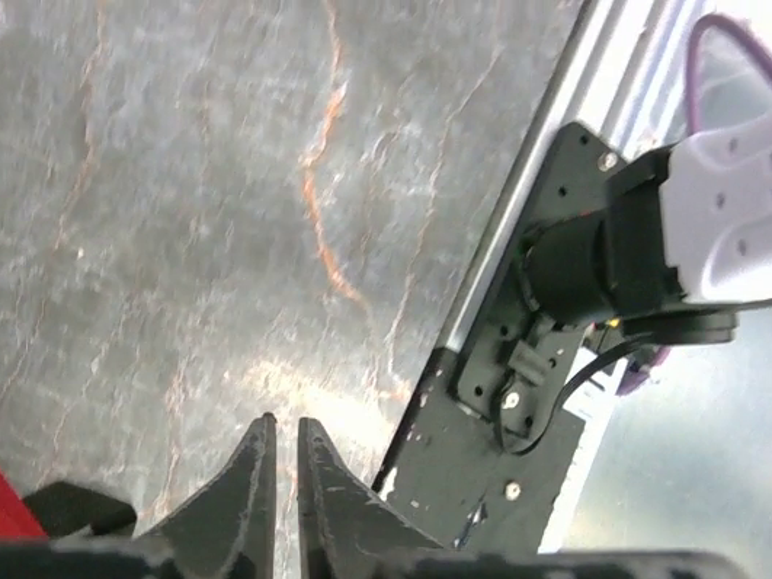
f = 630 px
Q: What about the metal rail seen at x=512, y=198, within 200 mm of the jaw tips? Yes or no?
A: no
